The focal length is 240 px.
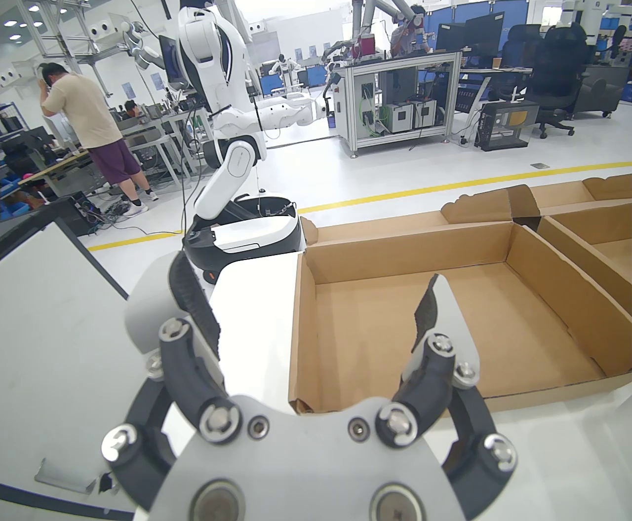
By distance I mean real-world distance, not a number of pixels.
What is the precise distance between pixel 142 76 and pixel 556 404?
583.7cm

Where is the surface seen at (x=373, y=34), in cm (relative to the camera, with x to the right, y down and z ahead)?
(71.7, -251.0, 242.0)

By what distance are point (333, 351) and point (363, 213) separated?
1727 mm

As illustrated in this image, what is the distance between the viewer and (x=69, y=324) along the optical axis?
37.8 centimetres

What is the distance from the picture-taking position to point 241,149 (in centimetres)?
116.3

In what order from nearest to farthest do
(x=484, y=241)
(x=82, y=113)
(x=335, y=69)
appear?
(x=484, y=241) → (x=82, y=113) → (x=335, y=69)

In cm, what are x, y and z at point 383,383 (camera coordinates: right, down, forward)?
(8.3, 13.1, 25.4)

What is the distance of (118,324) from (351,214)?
1699mm

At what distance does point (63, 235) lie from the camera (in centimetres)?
40.7

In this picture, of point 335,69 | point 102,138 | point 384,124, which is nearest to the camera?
point 102,138

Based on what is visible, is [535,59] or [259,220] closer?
[259,220]

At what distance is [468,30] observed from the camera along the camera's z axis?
2.186m

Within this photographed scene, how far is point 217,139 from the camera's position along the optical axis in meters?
1.165

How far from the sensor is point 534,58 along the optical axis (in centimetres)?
222.9

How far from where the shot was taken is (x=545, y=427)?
0.196m

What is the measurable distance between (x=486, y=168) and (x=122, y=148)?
3.641 m

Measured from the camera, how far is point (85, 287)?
0.430m

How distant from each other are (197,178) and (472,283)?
364.2cm

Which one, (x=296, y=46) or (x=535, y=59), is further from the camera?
(x=296, y=46)

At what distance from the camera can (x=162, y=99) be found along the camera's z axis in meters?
3.846

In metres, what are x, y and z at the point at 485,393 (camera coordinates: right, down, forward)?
(0.178, 0.131, 0.225)

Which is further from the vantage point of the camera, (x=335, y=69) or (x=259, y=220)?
(x=335, y=69)

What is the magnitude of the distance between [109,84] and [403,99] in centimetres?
494.4
